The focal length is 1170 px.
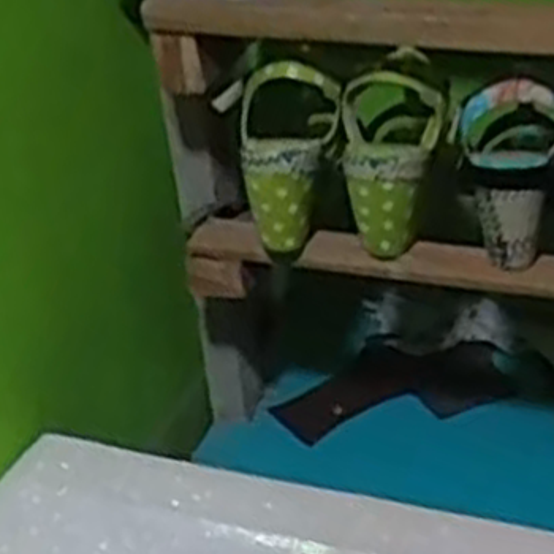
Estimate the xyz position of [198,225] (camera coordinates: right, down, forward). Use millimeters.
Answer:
(-66, -43, 1010)

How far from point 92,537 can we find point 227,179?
0.356m

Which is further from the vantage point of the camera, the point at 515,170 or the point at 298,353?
the point at 298,353

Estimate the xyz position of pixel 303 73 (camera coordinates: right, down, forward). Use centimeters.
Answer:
(2.0, -15.5, 90.9)

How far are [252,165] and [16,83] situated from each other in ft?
0.605

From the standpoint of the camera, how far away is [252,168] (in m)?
0.909

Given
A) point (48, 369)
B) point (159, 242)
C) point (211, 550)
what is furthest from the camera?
point (159, 242)

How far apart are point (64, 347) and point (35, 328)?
0.123ft

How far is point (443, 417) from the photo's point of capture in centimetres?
117.0

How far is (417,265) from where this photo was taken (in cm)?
92.7

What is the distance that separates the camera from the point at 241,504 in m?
0.832

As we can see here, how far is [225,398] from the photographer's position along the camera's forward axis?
3.748 ft

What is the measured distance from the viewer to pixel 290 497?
830 millimetres

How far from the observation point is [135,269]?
1.055 meters

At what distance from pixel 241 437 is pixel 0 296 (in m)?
0.314

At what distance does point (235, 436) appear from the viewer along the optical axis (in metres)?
1.131

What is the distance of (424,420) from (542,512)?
15.4cm

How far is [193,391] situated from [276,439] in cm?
9.1

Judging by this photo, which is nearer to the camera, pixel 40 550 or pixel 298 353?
pixel 40 550

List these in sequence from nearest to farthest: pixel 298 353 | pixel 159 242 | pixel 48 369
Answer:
pixel 48 369 < pixel 159 242 < pixel 298 353

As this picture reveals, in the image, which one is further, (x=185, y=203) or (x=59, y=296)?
(x=185, y=203)

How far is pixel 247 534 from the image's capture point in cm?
81.0

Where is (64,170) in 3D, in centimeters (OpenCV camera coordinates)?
(-17.1, -8.5, 96.7)
